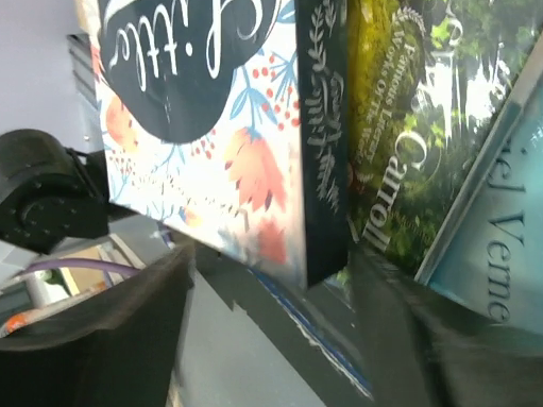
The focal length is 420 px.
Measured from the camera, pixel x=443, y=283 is 14.5 cm away.
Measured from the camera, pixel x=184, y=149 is 15.8 cm away.
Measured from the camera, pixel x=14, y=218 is 28.6 cm away.
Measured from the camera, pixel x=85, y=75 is 53.9 cm away.
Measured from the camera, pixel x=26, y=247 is 30.7 cm away.
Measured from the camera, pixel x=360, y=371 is 23.8 cm away.
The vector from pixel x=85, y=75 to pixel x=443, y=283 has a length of 53.2 cm.
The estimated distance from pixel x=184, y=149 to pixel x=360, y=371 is 16.5 cm.
